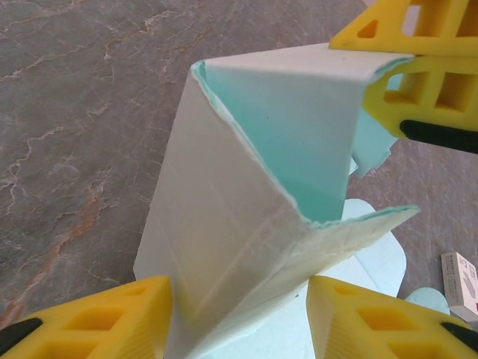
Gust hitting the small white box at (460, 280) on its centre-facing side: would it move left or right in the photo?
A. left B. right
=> B
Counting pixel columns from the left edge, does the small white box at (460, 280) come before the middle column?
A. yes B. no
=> B
